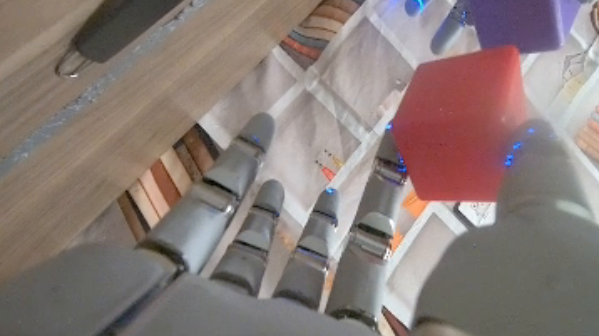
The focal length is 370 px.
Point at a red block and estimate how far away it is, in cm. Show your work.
Position in the image: (460, 114)
Edge pixels: (394, 124), (519, 124)
Apparent size = 519 - 394 = 125 px
Actual size ≈ 4.1 cm
Depth = focal length × actual size / apparent size = 370 × 4.1 / 125 = 12.1 cm
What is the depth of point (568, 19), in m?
0.174
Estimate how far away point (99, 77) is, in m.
0.299
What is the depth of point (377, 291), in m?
0.128
